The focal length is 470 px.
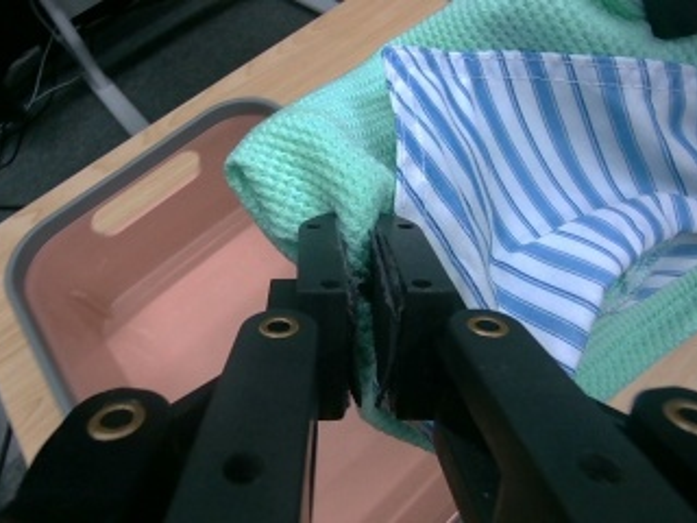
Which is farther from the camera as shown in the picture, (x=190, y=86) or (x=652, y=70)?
(x=190, y=86)

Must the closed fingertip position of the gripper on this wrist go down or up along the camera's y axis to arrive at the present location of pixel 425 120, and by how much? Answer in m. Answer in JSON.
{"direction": "up", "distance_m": 0.034}

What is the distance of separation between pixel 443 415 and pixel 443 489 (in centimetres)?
19.9

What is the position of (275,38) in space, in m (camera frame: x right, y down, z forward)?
(-0.259, -0.787, 1.650)

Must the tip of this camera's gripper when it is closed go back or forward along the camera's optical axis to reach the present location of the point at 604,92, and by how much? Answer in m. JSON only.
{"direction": "forward", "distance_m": 0.019}

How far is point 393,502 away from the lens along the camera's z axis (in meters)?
0.25

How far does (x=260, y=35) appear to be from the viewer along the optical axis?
65.56 inches

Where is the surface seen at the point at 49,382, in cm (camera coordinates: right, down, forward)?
(-14.3, 5.8, 21.7)

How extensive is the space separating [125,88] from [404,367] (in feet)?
6.01

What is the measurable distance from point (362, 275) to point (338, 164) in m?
0.02

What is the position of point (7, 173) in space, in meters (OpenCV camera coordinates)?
(-1.097, -0.284, 1.452)

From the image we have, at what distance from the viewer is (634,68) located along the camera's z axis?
126mm

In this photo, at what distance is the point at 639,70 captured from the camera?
12.7 cm

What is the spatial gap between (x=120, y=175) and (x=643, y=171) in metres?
0.28

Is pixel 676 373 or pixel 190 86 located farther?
pixel 190 86

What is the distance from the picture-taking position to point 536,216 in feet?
0.41

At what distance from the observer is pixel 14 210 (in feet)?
4.44

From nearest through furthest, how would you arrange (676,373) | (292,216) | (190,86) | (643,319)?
(292,216), (643,319), (676,373), (190,86)

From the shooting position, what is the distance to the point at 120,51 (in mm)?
1735

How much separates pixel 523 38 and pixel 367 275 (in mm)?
79

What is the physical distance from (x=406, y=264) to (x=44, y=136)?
5.980ft

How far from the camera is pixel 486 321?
0.08 m

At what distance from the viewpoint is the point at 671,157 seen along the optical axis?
0.14m

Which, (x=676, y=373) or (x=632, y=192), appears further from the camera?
(x=676, y=373)

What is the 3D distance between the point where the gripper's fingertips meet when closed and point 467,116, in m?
0.05

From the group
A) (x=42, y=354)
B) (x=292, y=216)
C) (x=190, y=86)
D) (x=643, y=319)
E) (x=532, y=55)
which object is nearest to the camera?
(x=292, y=216)

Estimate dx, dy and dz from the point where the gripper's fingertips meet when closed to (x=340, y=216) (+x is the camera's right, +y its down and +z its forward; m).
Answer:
(-0.005, -0.011, -0.015)
